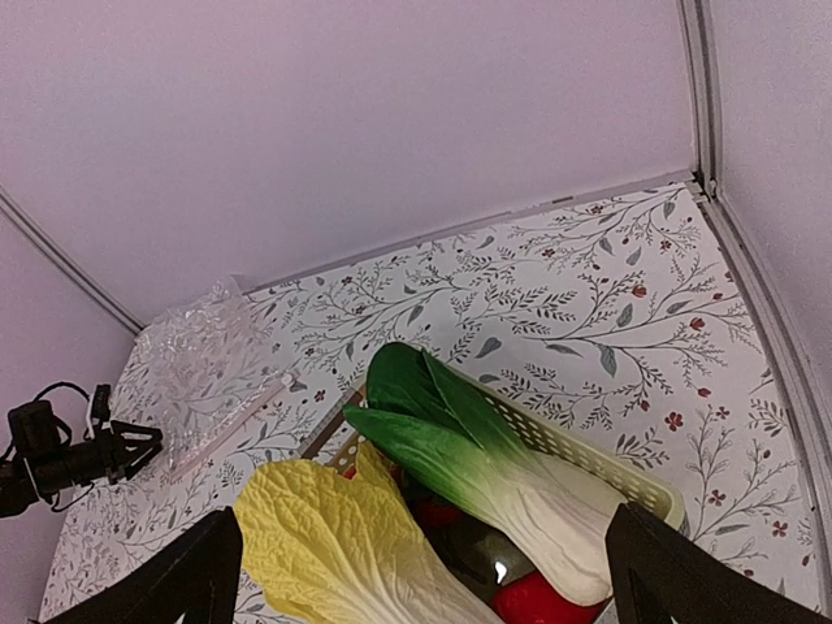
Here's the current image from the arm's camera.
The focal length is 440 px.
How far into the scene is the green leaf at column 625, row 317, counting from the camera?
1) 61.4 centimeters
2) 90.3 centimeters
3) 41.8 centimeters
4) 132.7 centimeters
-> 3
lateral offset of the green leaf at column 625, row 317 from the gripper fingers?
1) 21.1 centimeters right
2) 21.1 centimeters left
-> 1
